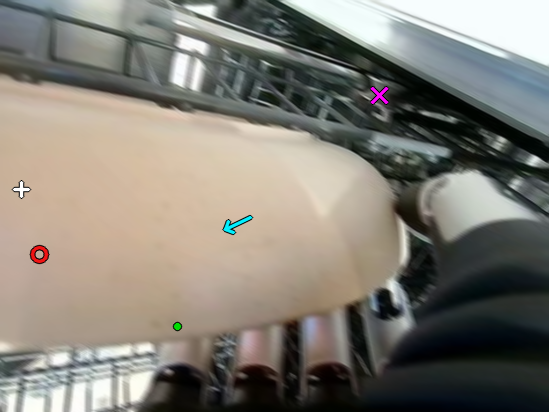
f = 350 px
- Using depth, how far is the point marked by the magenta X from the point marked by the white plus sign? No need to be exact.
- 23 centimetres
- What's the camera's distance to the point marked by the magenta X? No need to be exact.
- 25 centimetres.
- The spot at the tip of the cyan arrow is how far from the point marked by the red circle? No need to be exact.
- Approximately 3 centimetres.
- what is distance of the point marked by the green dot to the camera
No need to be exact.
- Its depth is about 7 centimetres.
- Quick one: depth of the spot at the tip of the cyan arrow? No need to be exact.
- The camera is 8 centimetres from the spot at the tip of the cyan arrow.
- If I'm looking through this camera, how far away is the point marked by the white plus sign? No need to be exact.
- 7 centimetres from the camera.
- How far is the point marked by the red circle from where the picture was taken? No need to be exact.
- Close to 7 centimetres.
